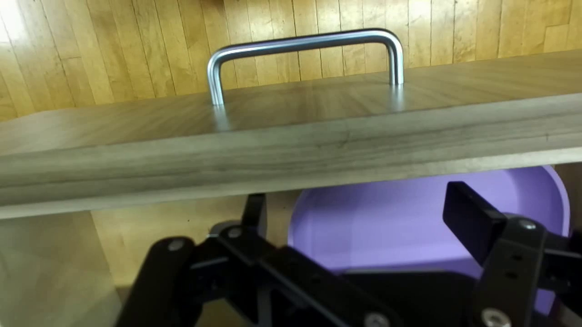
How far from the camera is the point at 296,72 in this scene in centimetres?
98.0

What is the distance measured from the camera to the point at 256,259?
0.097 m

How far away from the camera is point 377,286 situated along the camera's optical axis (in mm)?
91

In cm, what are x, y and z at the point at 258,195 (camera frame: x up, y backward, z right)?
(-1.4, -14.5, -1.5)

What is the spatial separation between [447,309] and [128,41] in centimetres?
107.0

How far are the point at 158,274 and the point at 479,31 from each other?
1080mm

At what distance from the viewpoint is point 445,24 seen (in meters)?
0.928

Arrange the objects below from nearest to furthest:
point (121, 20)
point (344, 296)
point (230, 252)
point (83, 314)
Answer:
point (344, 296)
point (230, 252)
point (83, 314)
point (121, 20)

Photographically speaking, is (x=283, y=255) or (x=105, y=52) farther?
(x=105, y=52)

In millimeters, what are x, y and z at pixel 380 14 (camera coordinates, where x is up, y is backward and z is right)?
(413, -924, 241)

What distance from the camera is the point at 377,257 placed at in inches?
10.22

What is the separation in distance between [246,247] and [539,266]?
0.083 meters

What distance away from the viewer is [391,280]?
0.094 meters

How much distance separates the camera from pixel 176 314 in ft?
0.275

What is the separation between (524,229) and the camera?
11.5 centimetres

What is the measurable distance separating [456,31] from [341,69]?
331 millimetres

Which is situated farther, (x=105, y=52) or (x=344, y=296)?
(x=105, y=52)

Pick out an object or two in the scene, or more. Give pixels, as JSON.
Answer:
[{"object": "tub", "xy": [386, 222]}]
